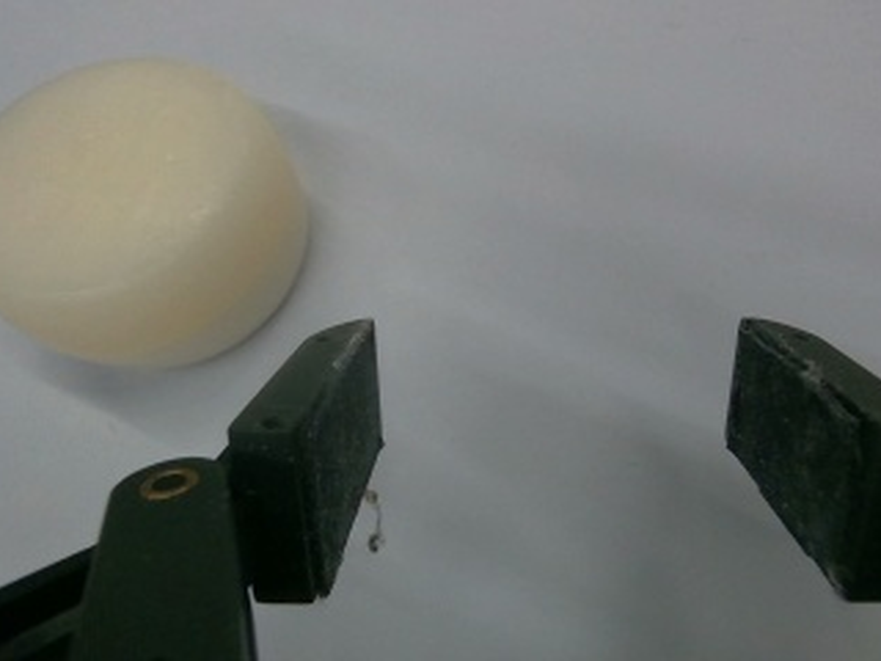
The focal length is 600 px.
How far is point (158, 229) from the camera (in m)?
0.110
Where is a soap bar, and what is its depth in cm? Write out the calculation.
Position in the image: (125, 210)
Endpoints: (18, 101), (252, 334)
Size in pixels = √((252 - 18)² + (334 - 101)²) = 330 px
Actual size ≈ 6.7 cm
Distance from the camera = focal length × actual size / size in pixels = 600 × 6.7 / 330 = 12.2 cm
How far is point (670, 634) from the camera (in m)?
0.105
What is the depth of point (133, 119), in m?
0.119
